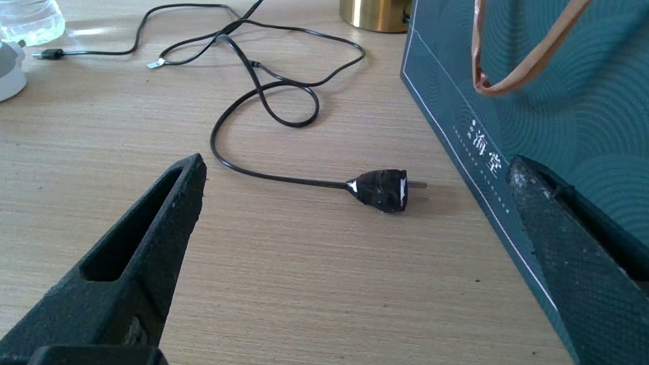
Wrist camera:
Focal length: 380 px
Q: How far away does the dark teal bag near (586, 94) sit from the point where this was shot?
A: 7.2in
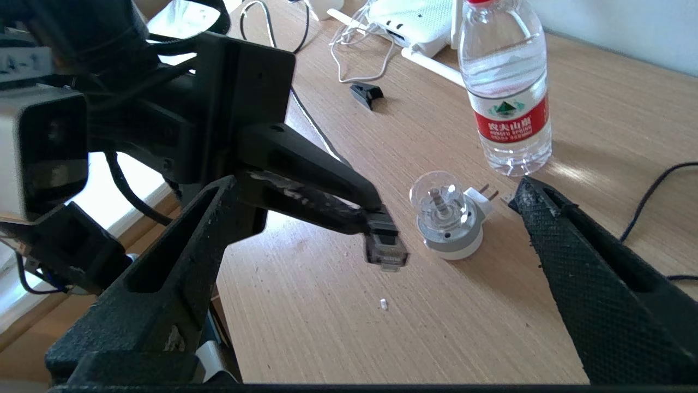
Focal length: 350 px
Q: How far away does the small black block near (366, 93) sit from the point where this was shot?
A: 20.6in
